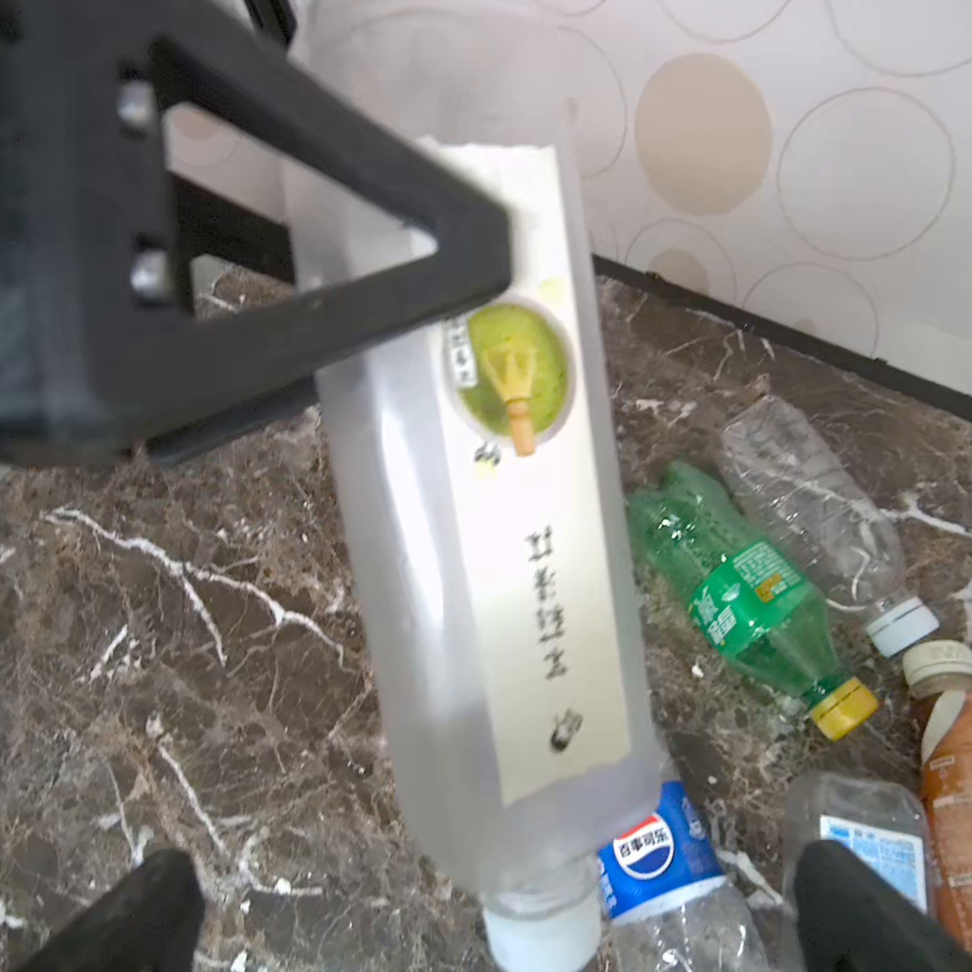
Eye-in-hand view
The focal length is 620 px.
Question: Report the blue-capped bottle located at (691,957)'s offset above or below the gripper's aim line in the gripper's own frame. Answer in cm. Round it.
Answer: 18 cm down

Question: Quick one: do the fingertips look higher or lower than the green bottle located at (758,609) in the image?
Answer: lower

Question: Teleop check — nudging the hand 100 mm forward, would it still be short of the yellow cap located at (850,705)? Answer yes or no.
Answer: yes

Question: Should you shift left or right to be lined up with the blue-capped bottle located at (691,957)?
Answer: right

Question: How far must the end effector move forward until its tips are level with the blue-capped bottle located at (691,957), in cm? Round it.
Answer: 9 cm

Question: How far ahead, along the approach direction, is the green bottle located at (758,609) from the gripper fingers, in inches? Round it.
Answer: 8 in

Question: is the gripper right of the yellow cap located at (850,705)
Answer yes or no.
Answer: no

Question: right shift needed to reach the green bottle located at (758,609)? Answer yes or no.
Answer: yes

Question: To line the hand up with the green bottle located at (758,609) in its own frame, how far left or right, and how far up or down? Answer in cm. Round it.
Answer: 14 cm right; 9 cm down

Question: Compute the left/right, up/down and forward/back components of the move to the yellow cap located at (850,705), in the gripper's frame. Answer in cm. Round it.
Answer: 18 cm right; 12 cm down; 17 cm forward

